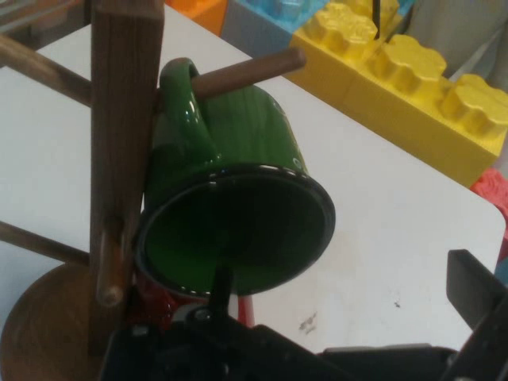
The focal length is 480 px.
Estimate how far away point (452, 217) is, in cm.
56.9
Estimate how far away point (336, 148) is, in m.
0.590
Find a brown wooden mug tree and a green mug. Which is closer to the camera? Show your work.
Brown wooden mug tree: pixel (60, 325), depth ≈ 36.3 cm
Green mug: pixel (233, 200), depth ≈ 24.7 cm
Compare the depths: 24.7 < 36.3
Answer: green mug
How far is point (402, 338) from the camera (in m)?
0.452
